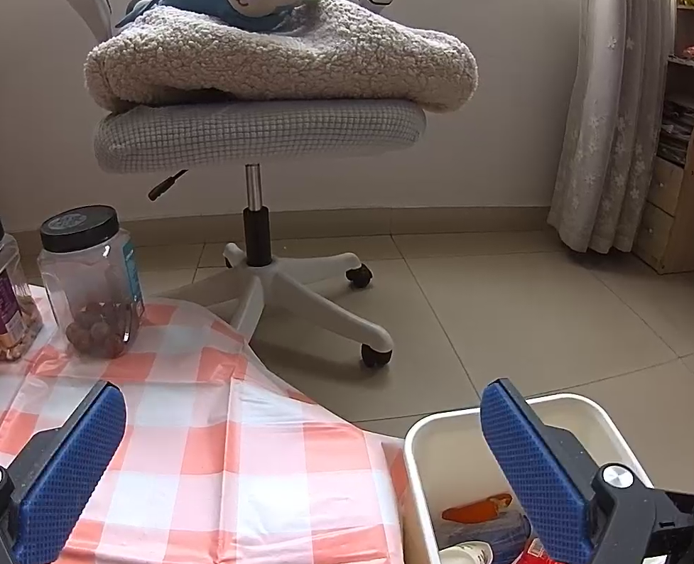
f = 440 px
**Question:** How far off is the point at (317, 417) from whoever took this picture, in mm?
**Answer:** 400 mm

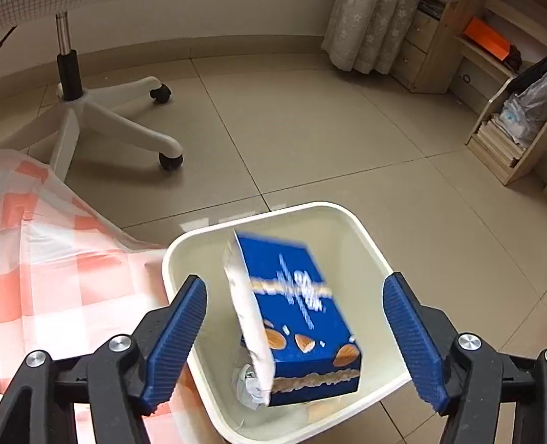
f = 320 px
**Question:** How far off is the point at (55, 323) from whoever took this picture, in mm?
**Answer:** 230 mm

